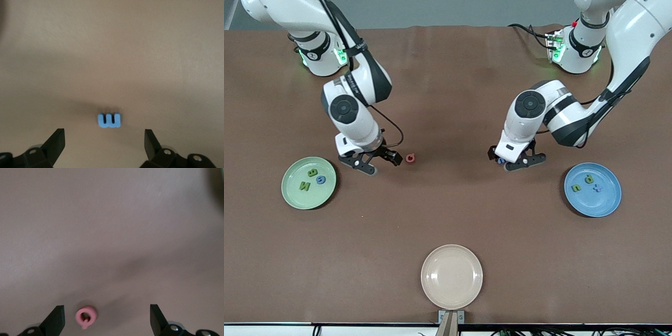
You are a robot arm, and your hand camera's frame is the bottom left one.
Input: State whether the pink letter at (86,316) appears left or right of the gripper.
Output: left
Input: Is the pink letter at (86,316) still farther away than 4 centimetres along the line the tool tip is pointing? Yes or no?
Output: yes
